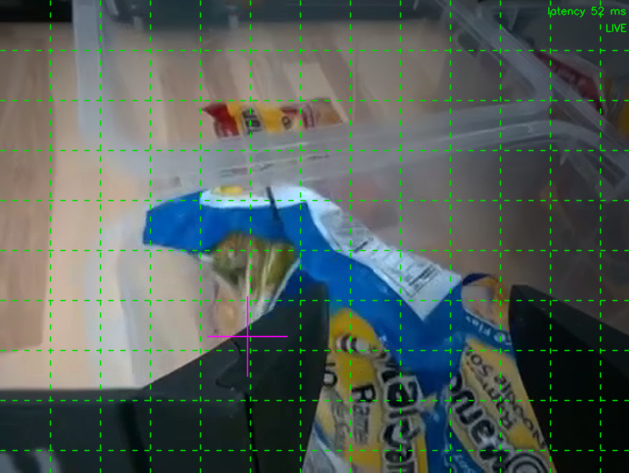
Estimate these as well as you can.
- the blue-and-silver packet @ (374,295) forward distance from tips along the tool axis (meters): 0.02
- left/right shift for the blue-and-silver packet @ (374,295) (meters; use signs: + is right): -0.01
